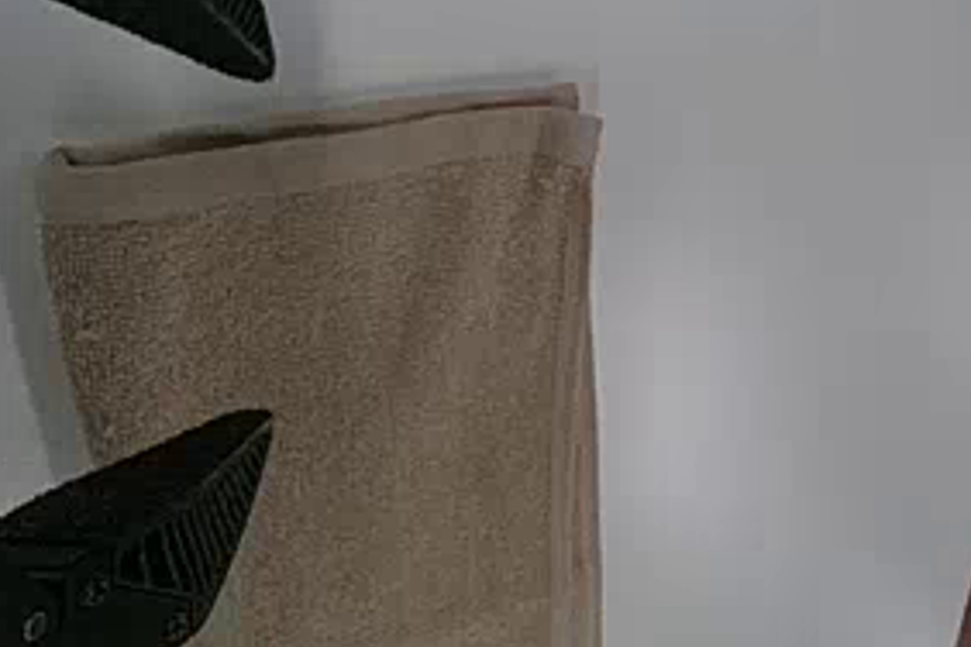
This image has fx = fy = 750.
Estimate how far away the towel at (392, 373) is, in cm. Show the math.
Actual span ≈ 17.2 cm
Edges: (67, 373), (590, 373)
Apparent span = 590 − 67 = 523 px
Depth = focal length × actual span / apparent span = 750 × 17.2 / 523 = 24.7 cm
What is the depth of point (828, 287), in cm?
34.7
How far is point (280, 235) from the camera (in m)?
0.22
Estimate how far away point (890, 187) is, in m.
0.35
